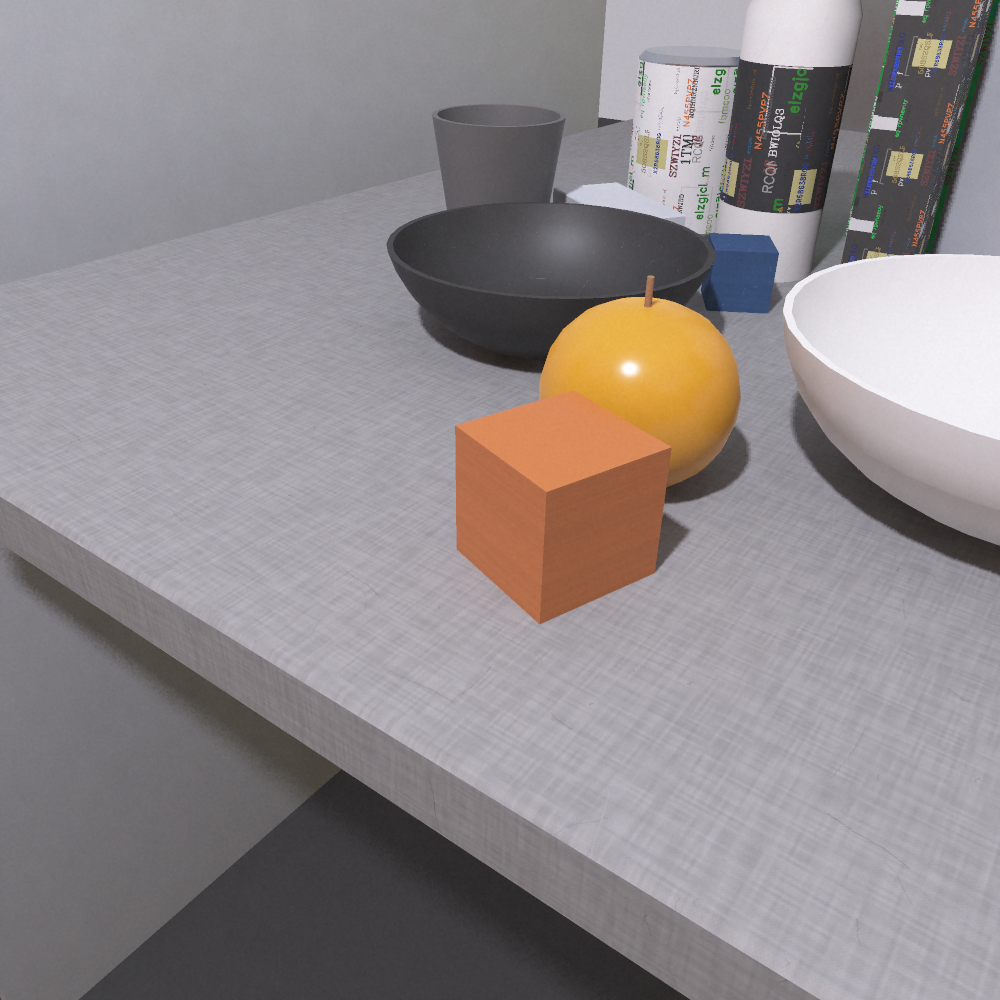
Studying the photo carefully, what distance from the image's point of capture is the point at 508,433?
26.7cm

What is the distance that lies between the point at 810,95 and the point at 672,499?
11.07 inches

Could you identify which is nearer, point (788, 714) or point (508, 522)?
point (788, 714)

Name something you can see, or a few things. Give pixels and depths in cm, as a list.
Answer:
- can (683,129): 56.1 cm
- block (559,501): 24.4 cm

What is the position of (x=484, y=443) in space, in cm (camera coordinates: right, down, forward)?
(-0.4, -1.6, 26.1)

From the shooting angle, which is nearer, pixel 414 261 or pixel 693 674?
pixel 693 674

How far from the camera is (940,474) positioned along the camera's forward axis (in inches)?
10.24

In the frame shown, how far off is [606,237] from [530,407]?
24.2cm

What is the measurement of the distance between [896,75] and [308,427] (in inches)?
13.19

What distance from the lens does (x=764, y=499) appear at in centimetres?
32.4

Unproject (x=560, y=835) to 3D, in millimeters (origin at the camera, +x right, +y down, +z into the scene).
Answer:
(14, 76, 203)

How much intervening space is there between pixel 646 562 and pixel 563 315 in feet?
0.441

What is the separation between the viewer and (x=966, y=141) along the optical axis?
509 mm

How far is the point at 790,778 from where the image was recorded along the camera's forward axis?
0.217 m

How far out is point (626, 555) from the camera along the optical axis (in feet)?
0.895

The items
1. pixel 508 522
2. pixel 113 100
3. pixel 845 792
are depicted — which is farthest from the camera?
pixel 113 100

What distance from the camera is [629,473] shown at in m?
0.256

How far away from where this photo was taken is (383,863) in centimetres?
103.3
